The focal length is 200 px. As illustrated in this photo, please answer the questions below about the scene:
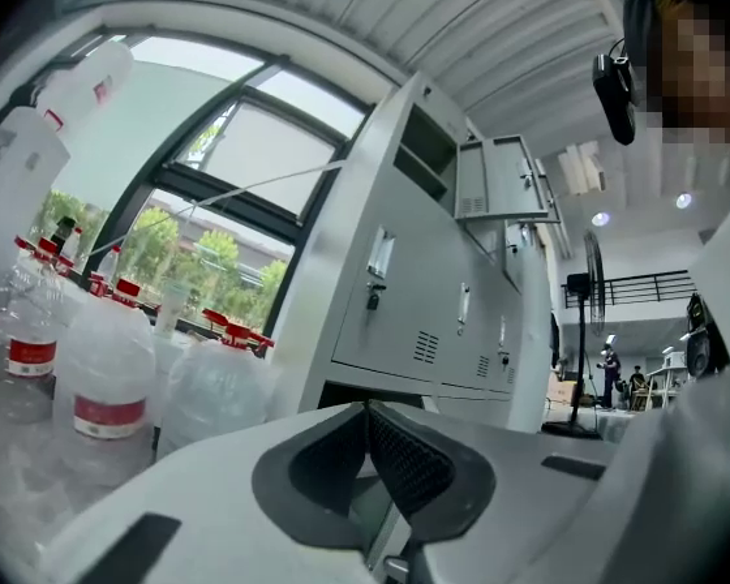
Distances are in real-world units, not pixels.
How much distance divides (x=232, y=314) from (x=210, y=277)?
0.700 ft

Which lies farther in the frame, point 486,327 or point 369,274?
point 486,327

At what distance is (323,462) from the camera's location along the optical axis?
0.065 m

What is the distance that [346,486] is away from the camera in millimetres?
74

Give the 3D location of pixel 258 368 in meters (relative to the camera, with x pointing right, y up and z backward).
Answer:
(-0.245, -0.174, -0.402)

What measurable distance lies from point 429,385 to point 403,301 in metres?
0.200

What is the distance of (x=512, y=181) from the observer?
487 millimetres

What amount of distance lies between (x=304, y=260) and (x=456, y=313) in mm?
718

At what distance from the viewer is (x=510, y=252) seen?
747mm

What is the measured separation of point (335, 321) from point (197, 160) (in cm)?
129.8

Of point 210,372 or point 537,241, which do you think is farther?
point 537,241

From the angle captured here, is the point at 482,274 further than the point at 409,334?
Yes

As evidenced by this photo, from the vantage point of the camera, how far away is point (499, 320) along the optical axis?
2.067 ft

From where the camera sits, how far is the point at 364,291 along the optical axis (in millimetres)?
341

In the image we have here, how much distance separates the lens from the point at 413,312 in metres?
0.399

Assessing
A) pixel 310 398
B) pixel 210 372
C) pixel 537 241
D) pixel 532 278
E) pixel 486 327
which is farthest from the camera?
pixel 537 241

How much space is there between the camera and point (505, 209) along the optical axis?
0.461 meters

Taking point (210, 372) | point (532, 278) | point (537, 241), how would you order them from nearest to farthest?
point (210, 372), point (532, 278), point (537, 241)

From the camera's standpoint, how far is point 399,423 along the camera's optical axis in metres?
0.080

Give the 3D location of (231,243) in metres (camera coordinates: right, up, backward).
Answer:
(-0.662, 0.253, -0.864)

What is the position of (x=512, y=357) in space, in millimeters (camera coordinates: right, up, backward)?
(618, -265, -688)

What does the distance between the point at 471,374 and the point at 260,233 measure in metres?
1.098
